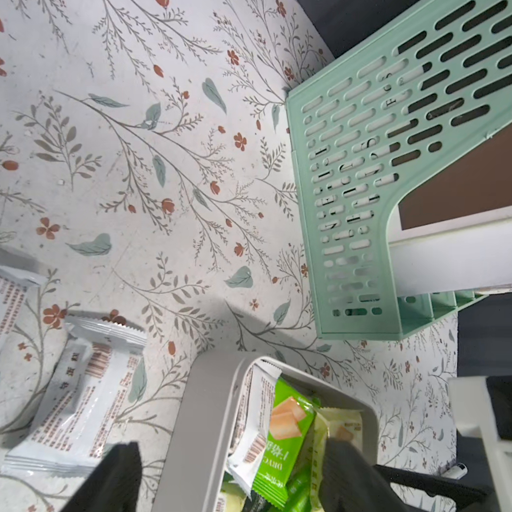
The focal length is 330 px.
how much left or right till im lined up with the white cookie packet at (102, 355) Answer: It's 7.2 cm left.
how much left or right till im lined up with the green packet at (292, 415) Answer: It's 5.2 cm right.
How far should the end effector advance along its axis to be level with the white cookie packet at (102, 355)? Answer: That'd be 8.7 cm.
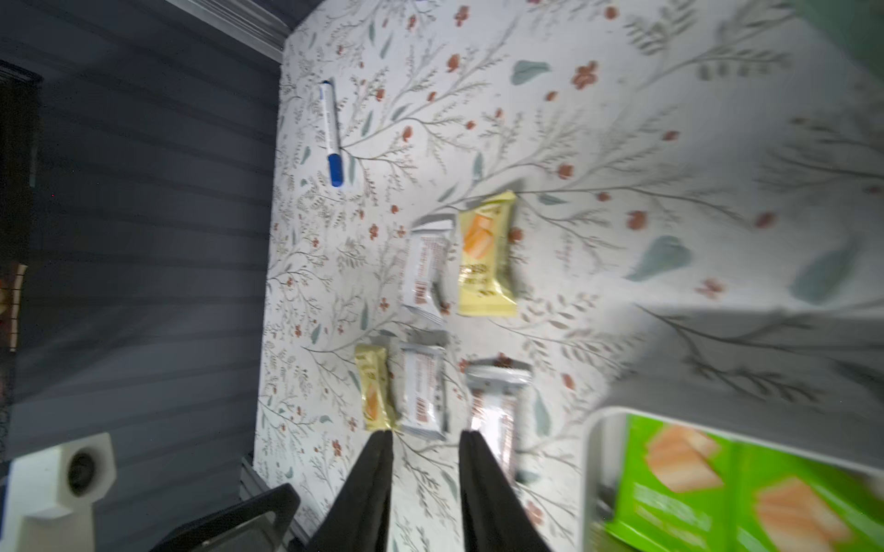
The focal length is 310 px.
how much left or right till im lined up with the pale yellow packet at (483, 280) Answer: It's 4.0 cm right.
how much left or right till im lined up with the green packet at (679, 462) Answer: It's 12.1 cm right.
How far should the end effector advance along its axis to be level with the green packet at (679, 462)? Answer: That'd be 3.4 cm.
